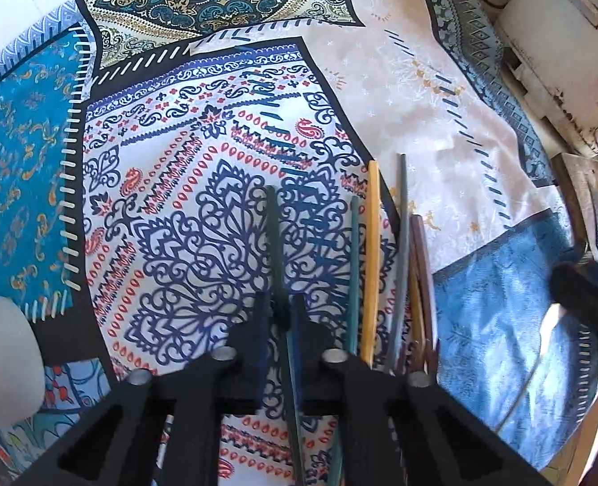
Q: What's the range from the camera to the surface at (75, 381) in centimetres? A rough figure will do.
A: 10
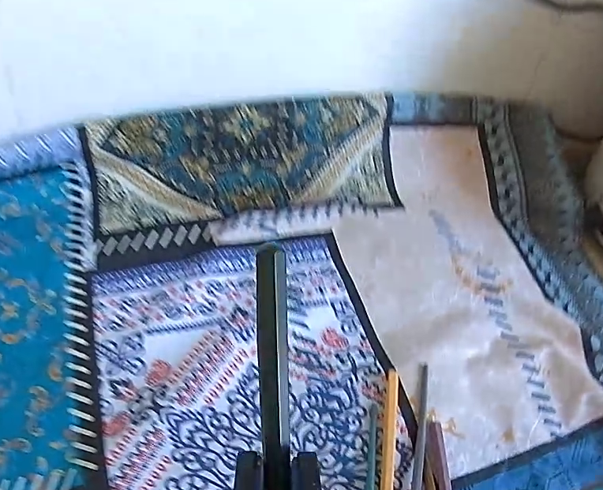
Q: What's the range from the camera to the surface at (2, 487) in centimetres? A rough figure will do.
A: 19
